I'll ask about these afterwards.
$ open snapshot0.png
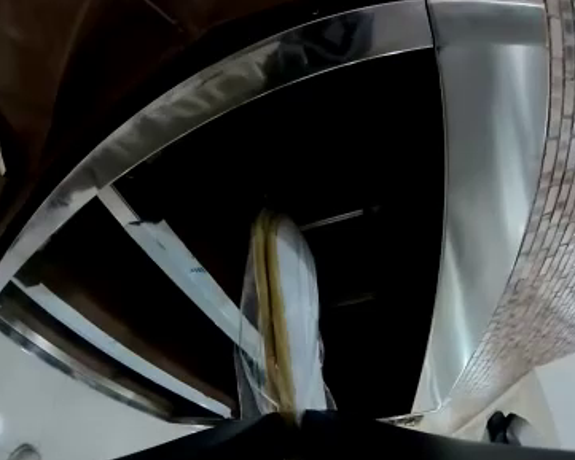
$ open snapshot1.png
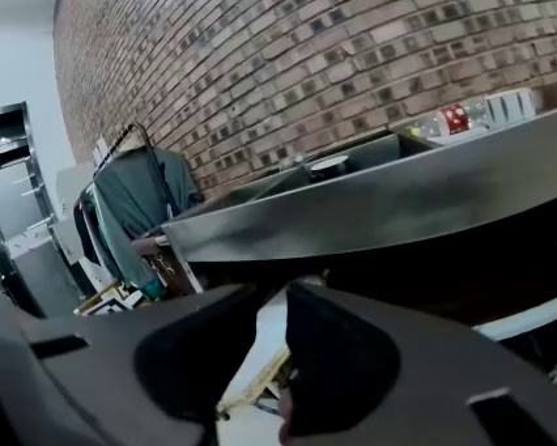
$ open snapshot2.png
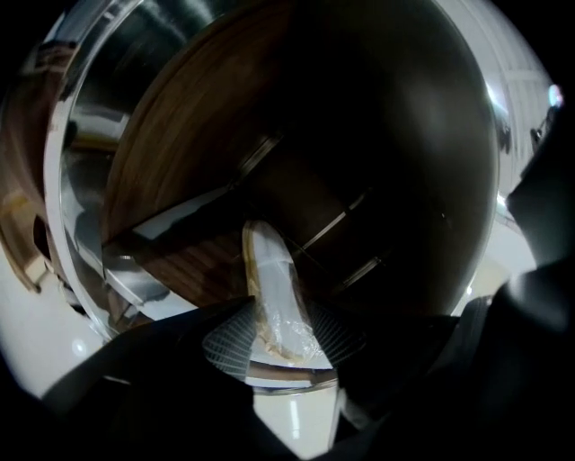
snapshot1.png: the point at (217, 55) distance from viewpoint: 59.7 cm
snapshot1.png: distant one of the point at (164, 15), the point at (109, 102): The point at (109, 102)
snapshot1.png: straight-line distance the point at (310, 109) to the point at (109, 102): 156.5 cm
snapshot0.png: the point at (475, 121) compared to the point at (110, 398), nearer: The point at (475, 121)
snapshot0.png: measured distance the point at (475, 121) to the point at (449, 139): 1.9 cm
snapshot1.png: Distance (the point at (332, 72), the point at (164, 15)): 94.2 cm
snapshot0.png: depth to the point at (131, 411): 56.4 cm
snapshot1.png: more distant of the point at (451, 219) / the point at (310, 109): The point at (310, 109)
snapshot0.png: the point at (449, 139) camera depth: 12.7 cm
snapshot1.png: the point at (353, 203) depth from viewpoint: 17.7 cm
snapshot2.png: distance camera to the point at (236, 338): 7.1 cm
